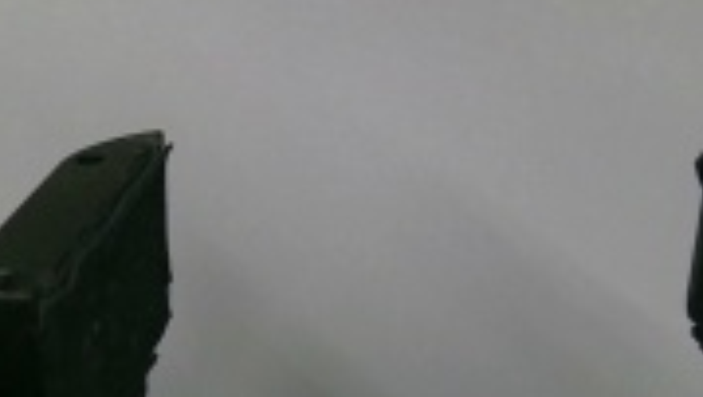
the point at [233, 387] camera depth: 14.1 centimetres
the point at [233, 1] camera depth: 19.2 centimetres
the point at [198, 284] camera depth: 15.0 centimetres
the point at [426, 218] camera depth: 16.8 centimetres
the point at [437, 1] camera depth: 20.6 centimetres
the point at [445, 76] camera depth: 19.1 centimetres
